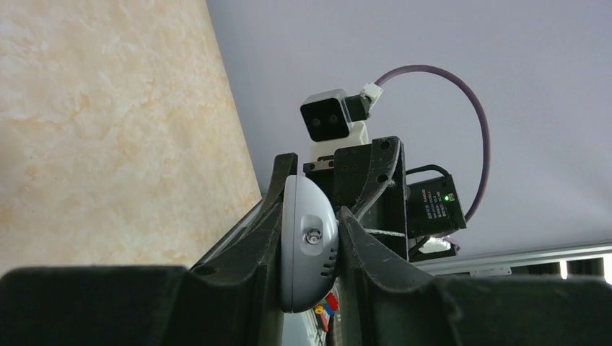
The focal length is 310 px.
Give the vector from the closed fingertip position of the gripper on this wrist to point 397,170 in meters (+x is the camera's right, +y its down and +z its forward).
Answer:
(0.068, -0.021, 0.098)

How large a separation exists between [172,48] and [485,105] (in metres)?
0.70

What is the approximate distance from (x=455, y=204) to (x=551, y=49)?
64.0 cm

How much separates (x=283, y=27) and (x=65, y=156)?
597mm

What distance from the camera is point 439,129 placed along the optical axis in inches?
30.44

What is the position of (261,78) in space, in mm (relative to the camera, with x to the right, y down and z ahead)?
(-131, -251, 825)

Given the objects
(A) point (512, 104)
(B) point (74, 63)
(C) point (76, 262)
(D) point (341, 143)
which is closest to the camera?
(D) point (341, 143)

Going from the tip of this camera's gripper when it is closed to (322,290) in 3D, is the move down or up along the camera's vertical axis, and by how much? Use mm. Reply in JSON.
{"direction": "down", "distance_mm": 19}

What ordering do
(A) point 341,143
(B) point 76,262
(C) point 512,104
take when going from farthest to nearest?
(C) point 512,104, (B) point 76,262, (A) point 341,143

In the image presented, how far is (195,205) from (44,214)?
25.0 cm

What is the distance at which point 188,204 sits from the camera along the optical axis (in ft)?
1.75

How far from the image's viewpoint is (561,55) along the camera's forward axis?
0.69 meters

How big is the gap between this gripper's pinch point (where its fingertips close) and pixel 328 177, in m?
0.14

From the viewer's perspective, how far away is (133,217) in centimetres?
41.5

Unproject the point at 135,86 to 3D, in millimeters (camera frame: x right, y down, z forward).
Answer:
(-263, -130, 463)

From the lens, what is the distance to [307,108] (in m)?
0.29

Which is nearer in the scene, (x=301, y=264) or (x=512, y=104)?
(x=301, y=264)

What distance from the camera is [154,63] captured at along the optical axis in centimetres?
51.7

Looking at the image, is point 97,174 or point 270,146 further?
point 270,146

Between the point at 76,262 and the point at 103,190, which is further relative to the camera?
the point at 103,190

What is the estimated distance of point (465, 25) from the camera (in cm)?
70.6

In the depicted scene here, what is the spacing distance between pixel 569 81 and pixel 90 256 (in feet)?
3.12

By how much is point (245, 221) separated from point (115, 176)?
0.35 m

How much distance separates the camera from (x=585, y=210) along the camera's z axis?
0.76m

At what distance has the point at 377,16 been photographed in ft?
2.41

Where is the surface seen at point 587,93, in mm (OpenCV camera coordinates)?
(624, -180, 695)

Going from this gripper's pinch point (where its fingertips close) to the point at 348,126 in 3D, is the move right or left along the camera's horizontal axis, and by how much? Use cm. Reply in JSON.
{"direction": "right", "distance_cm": 3.5}
